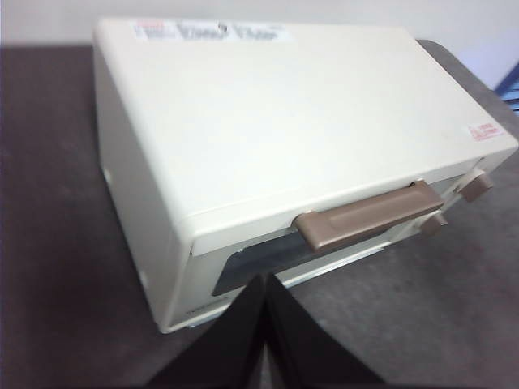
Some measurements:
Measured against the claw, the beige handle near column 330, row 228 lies right.
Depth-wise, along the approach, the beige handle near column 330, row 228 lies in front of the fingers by 4.9 inches.
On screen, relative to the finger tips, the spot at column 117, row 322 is lower.
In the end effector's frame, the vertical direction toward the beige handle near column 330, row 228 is down.
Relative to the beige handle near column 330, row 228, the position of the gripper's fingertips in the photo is lower.
